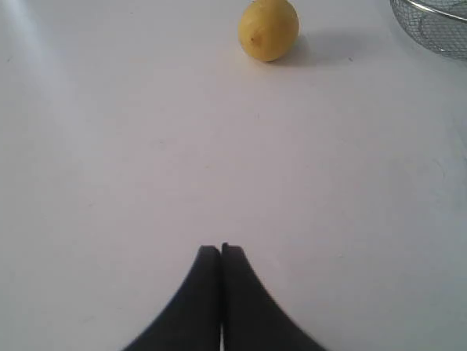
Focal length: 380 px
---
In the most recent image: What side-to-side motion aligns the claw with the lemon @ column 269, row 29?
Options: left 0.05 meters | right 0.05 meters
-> right 0.05 meters
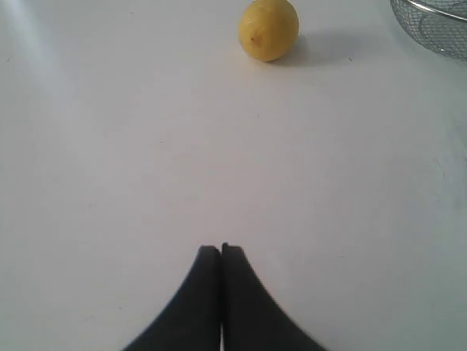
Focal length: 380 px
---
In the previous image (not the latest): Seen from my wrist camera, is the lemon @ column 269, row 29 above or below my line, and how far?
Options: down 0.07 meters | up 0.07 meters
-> up 0.07 meters
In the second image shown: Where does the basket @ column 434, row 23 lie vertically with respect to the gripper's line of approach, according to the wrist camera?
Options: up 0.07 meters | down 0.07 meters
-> up 0.07 meters
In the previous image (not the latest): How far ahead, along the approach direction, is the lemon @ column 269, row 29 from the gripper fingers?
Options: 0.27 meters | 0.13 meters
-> 0.27 meters
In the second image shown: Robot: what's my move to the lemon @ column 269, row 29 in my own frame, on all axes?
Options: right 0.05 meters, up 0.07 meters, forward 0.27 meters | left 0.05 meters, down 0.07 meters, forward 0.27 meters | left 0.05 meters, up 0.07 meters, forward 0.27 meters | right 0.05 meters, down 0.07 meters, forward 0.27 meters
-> right 0.05 meters, up 0.07 meters, forward 0.27 meters
